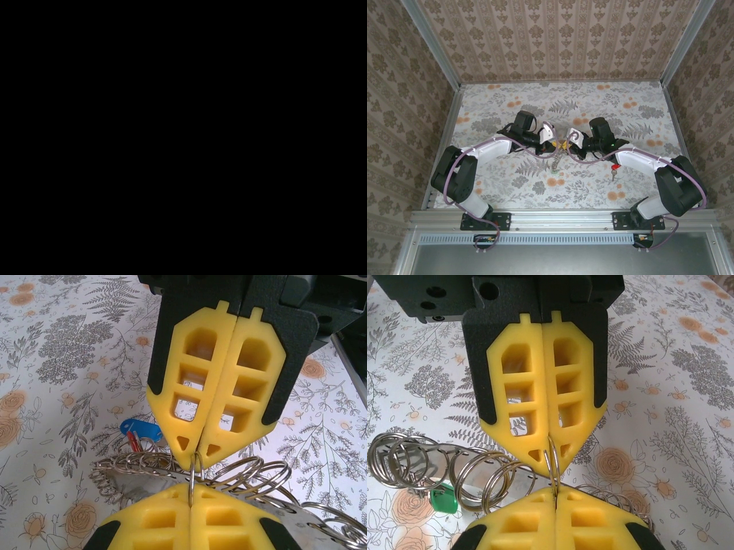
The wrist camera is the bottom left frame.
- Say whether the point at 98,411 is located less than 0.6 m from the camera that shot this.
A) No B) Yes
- B) Yes
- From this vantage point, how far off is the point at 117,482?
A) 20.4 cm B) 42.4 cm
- A) 20.4 cm
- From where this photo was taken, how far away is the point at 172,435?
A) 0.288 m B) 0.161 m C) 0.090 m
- C) 0.090 m
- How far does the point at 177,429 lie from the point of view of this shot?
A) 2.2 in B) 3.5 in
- B) 3.5 in
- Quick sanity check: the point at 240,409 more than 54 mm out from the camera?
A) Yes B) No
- A) Yes
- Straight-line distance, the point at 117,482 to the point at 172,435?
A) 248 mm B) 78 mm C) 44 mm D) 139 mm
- D) 139 mm
